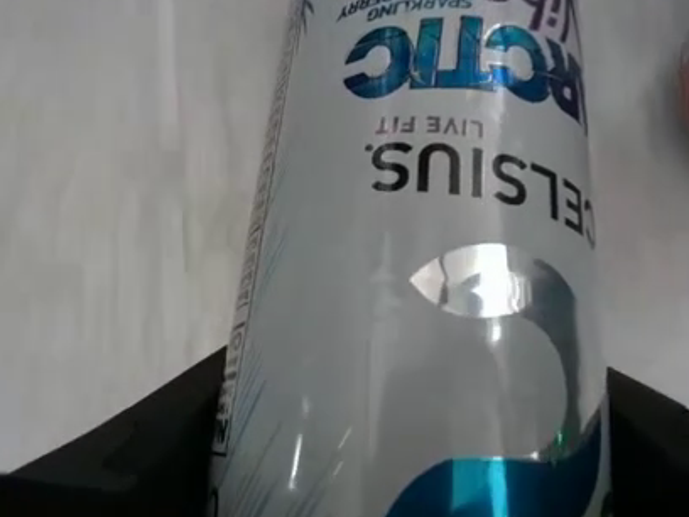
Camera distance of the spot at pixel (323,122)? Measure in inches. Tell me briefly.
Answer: 3 inches.
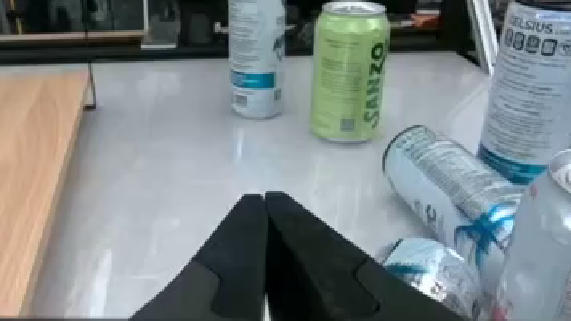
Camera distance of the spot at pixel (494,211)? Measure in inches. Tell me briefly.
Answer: 13 inches.
